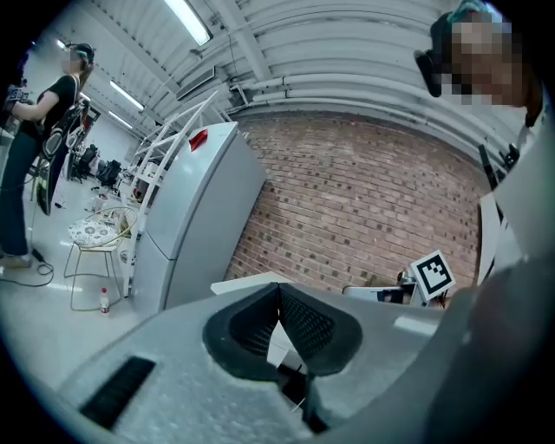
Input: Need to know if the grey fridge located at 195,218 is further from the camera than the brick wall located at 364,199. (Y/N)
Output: N
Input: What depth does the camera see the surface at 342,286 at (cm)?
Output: roughly 78.3 centimeters
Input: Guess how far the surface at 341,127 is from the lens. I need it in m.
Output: roughly 1.115 meters
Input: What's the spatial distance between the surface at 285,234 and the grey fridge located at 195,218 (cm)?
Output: roughly 64.4 centimeters
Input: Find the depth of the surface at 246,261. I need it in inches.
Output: roughly 41.7 inches
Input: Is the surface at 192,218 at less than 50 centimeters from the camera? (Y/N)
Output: N
